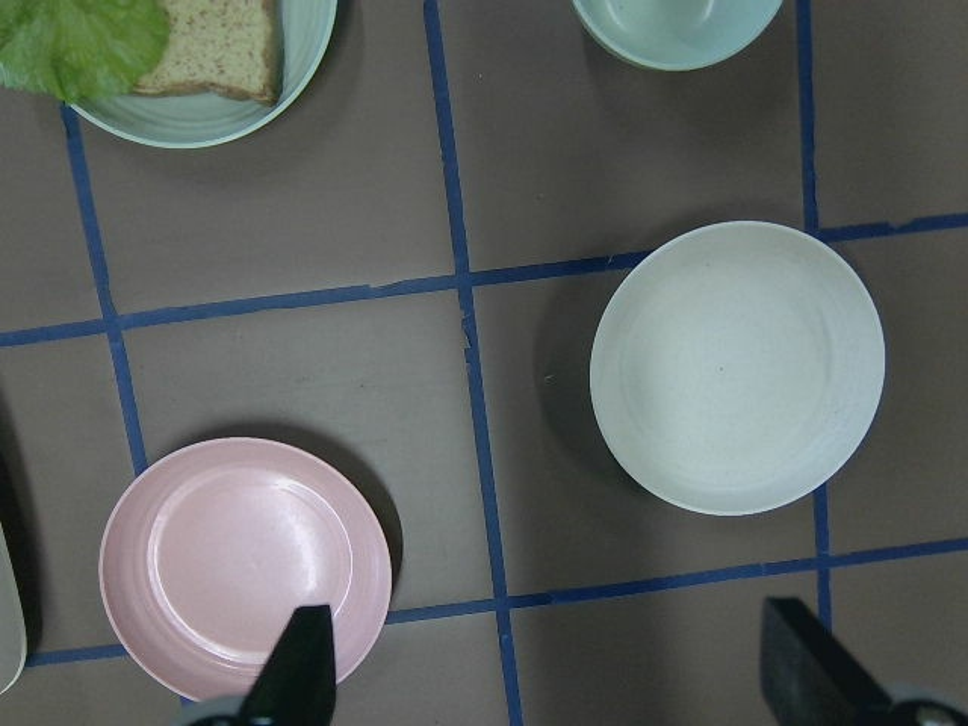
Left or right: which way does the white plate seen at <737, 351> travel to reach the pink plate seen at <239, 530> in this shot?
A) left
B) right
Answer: A
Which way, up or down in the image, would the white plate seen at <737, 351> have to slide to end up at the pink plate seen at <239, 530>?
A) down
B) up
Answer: A
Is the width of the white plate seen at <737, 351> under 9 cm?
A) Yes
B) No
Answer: B
